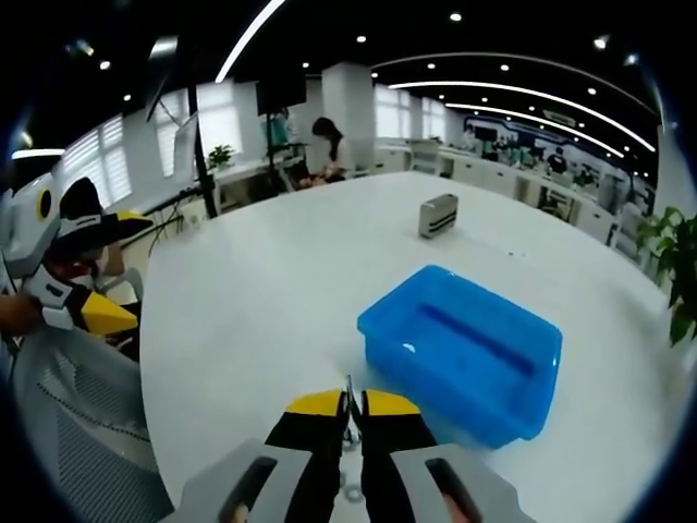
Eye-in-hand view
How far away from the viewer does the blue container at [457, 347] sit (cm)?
21.3 cm
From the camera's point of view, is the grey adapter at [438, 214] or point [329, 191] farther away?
point [329, 191]
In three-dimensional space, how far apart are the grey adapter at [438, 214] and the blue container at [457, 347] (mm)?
269 mm
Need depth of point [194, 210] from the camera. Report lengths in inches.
18.7 in
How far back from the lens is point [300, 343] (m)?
0.229 m
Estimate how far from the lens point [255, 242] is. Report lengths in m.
0.430 m
